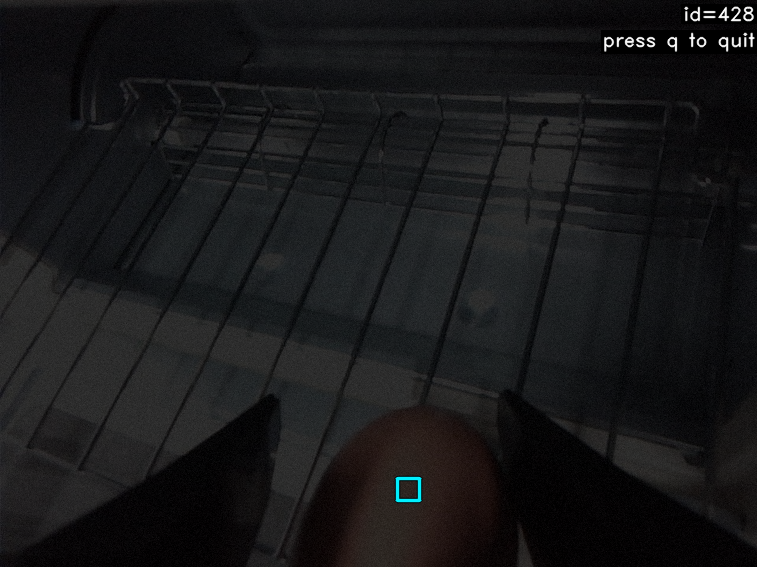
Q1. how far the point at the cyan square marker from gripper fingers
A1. 3.1 cm

